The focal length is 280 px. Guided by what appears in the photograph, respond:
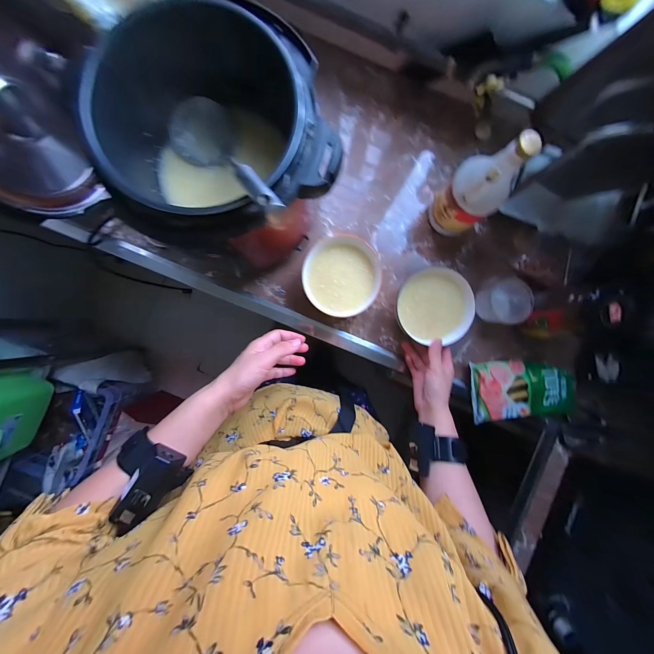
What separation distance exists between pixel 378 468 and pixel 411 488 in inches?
1.66

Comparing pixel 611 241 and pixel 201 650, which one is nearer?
pixel 201 650

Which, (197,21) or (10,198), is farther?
(10,198)

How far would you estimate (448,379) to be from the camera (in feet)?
1.484

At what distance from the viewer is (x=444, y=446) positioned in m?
0.400

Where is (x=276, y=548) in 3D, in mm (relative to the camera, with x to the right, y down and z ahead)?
(-35, 152, 190)

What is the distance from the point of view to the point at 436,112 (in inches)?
21.77

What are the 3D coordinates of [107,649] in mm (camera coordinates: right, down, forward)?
(-105, 154, 132)

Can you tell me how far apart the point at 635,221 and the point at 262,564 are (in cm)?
76.0

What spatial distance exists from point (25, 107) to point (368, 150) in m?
0.543

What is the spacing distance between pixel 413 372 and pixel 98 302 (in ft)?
4.058

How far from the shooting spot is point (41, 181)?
0.449 metres

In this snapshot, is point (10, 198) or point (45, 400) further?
point (45, 400)

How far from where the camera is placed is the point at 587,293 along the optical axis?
41.1cm

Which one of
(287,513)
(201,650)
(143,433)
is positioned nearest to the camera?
(201,650)

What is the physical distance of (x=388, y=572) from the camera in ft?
0.636

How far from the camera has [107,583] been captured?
169 mm

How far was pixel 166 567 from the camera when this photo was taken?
172 mm

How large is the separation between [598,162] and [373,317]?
459 mm

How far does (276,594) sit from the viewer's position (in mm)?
162

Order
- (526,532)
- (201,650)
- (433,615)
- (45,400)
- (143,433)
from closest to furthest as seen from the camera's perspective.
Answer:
1. (201,650)
2. (433,615)
3. (143,433)
4. (526,532)
5. (45,400)

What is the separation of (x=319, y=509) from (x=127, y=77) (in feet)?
1.739

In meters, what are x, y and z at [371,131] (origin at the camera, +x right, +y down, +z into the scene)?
(0.088, -0.387, 0.545)
